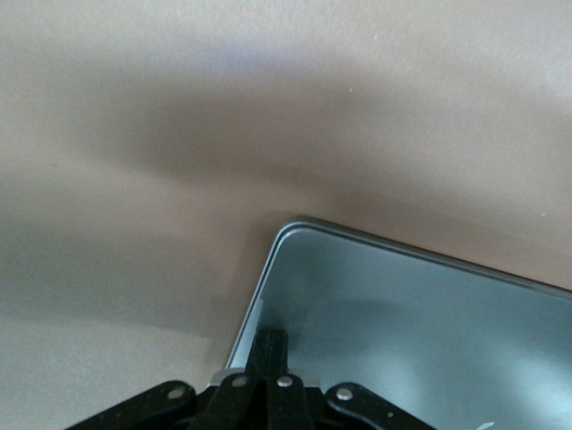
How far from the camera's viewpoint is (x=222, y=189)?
0.450ft

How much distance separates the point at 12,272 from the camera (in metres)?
0.144

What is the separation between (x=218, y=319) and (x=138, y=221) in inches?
2.30

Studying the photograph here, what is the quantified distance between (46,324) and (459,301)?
0.188 metres

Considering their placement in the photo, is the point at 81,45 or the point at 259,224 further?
the point at 259,224

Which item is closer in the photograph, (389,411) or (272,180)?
(389,411)

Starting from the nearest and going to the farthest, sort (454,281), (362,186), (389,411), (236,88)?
(389,411) → (236,88) → (362,186) → (454,281)

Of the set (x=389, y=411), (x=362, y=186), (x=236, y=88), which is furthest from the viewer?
(x=362, y=186)

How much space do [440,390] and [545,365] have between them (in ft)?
0.200

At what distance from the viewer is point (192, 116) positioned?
124 millimetres

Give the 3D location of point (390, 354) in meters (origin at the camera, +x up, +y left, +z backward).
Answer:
(-0.070, -0.053, -0.179)

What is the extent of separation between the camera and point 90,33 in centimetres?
11.1

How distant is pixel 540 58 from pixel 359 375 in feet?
0.523

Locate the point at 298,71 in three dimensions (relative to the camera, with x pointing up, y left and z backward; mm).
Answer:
(48, -4, -121)

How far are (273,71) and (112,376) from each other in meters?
0.159

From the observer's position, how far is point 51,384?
0.173 meters

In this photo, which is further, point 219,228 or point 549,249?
point 549,249

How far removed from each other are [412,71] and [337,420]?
0.116 metres

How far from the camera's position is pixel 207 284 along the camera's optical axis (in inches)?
6.14

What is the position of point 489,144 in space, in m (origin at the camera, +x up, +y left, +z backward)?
(0.028, -0.080, -0.139)

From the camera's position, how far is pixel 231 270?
15.4cm

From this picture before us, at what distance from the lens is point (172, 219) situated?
14.1 centimetres

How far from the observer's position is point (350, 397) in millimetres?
106
